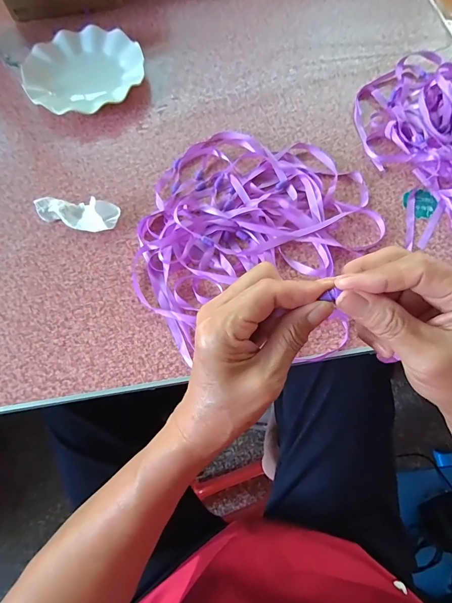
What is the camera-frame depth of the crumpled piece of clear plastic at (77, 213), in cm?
44.5
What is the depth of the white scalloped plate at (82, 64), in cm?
53.7
